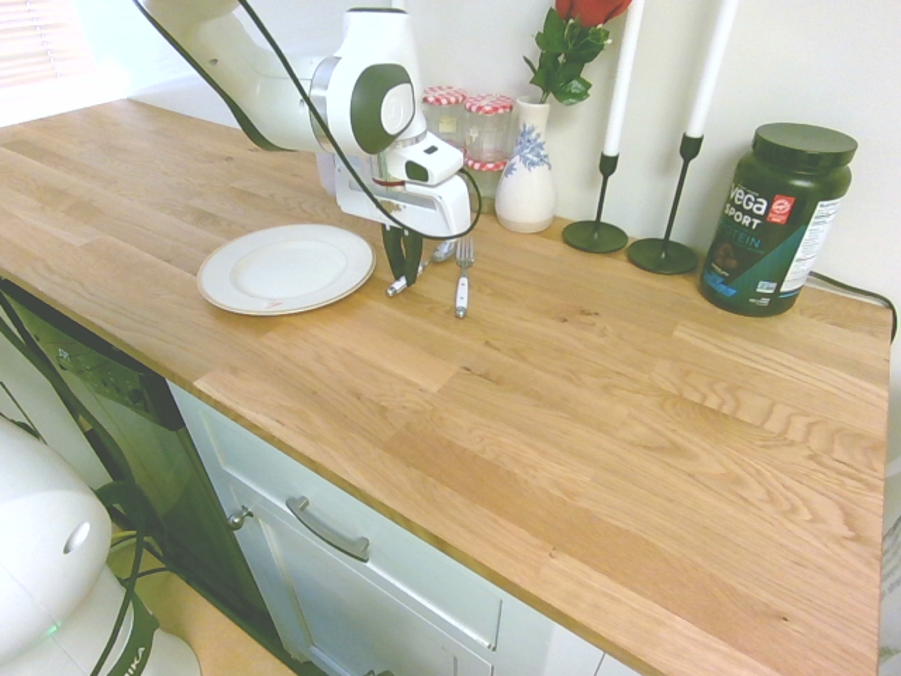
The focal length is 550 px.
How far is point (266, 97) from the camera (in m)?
0.546
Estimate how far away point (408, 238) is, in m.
0.739
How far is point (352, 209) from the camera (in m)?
0.756
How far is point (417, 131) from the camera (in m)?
0.641
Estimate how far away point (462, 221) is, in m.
0.681
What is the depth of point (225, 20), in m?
0.480
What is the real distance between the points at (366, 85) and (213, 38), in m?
0.134
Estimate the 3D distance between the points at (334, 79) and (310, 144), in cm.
7.2
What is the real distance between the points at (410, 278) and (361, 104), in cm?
29.6
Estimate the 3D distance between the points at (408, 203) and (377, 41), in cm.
19.3
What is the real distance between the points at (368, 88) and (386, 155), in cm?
12.3
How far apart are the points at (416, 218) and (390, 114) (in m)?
0.169
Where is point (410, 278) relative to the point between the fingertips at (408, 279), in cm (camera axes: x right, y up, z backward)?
0.4, 0.0, 2.0
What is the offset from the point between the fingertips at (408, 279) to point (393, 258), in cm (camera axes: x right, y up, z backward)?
-2.0, 2.7, 2.4
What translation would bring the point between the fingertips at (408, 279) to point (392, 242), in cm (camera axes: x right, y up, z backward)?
-2.0, 4.6, 4.0
